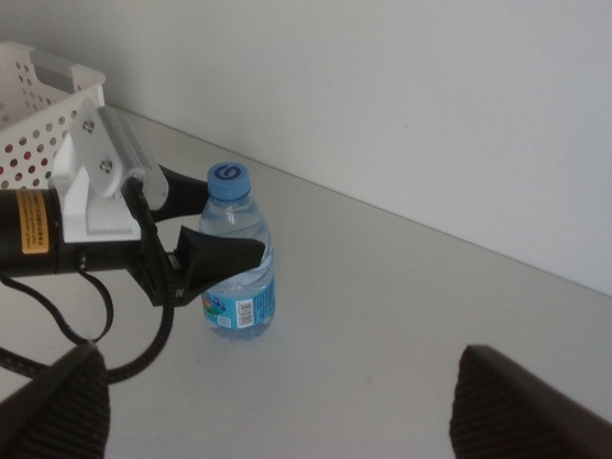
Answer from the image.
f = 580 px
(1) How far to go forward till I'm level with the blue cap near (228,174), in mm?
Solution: The remaining forward travel before the fingers are even with the blue cap near (228,174) is 310 mm.
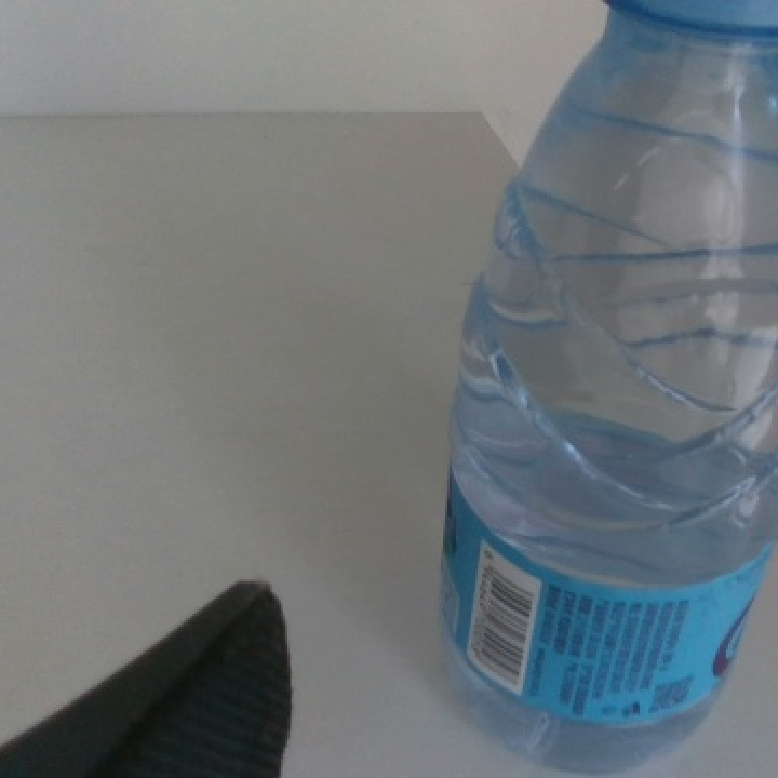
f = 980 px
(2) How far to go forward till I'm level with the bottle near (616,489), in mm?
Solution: The remaining forward travel before the fingers are even with the bottle near (616,489) is 46 mm.
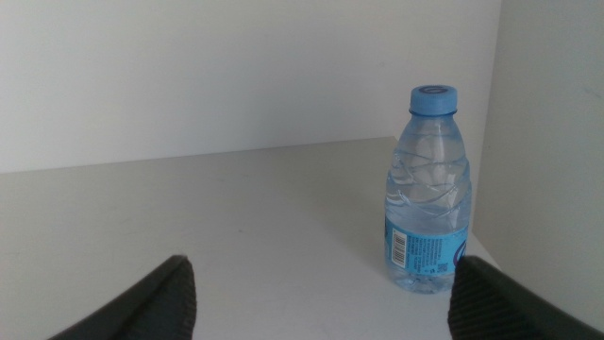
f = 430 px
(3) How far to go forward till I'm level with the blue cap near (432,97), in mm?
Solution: The remaining forward travel before the fingers are even with the blue cap near (432,97) is 198 mm.
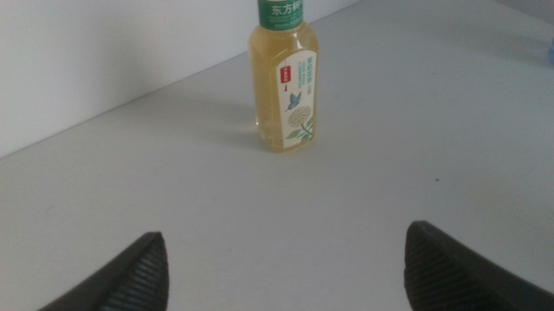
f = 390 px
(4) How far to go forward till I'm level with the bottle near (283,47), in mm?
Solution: The remaining forward travel before the fingers are even with the bottle near (283,47) is 265 mm.
